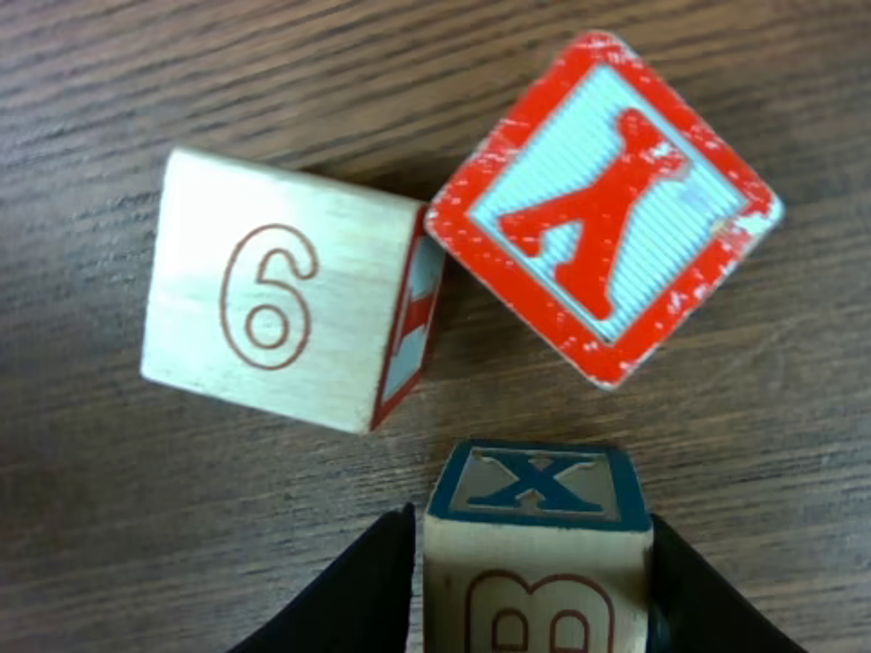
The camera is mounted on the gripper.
[INFO] the pale wooden cube seen at (300, 262) left/right of gripper: Left
[INFO] the pale wooden cube seen at (300, 262) vertical misalignment, end effector frame: Up by 5 centimeters
